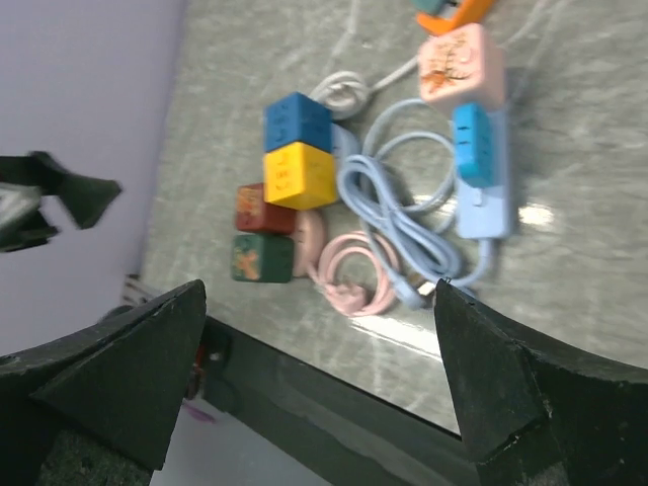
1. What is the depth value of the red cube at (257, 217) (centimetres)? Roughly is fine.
about 47 cm
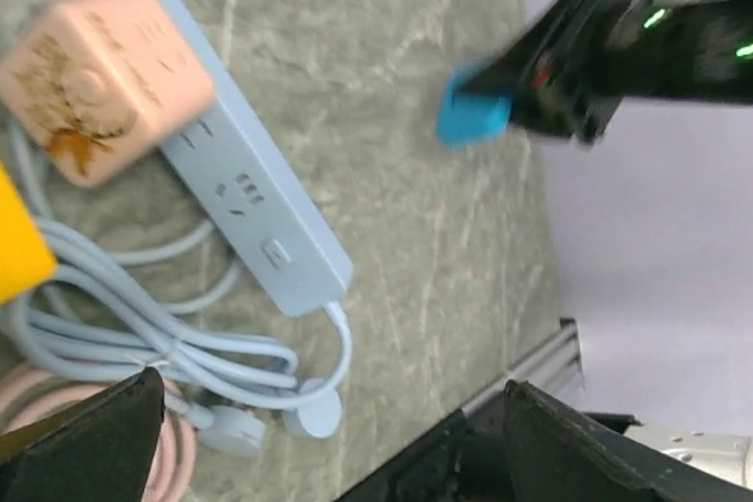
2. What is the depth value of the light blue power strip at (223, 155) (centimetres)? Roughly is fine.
about 29 cm
